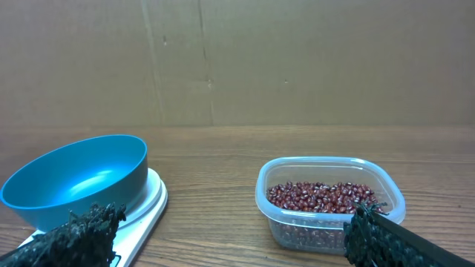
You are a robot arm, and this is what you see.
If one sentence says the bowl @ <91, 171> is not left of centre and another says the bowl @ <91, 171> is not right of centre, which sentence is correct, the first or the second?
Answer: the second
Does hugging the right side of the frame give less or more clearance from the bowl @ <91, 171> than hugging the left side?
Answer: more
